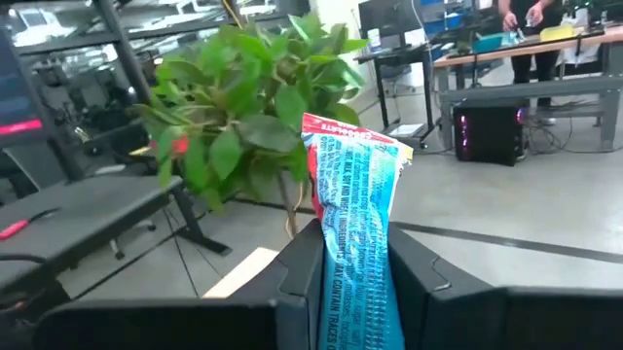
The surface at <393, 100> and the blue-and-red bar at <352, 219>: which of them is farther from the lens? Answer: The surface at <393, 100>.
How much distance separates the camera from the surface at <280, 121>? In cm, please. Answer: ~26.5 cm.
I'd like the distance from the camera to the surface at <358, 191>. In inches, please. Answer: ~3.5 in.
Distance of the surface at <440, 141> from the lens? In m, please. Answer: ~3.131 m.
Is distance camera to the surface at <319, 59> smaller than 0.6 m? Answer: Yes.
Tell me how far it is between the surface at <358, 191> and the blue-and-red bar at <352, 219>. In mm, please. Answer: ~8 mm.
